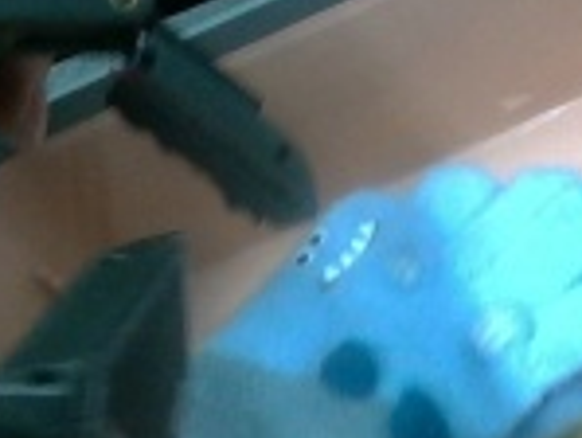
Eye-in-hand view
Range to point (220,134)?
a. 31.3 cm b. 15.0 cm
b.
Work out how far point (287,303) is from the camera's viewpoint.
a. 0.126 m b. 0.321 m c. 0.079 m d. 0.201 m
d.
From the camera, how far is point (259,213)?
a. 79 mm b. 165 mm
b.
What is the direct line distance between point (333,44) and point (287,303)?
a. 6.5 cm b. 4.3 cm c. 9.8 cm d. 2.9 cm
c.
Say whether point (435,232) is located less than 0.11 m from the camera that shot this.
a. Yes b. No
b.
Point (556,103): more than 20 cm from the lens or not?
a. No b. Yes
b.
